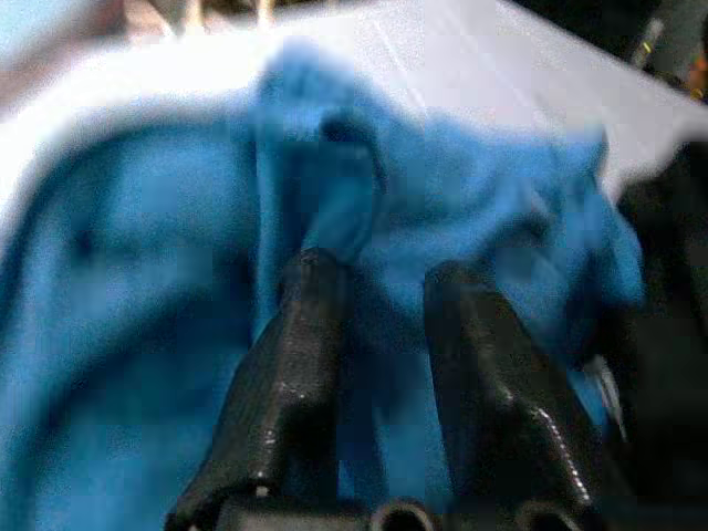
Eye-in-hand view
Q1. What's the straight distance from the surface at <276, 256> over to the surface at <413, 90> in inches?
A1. 11.4 inches

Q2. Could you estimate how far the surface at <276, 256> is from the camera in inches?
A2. 4.1 inches

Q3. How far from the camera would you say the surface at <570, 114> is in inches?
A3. 15.9 inches

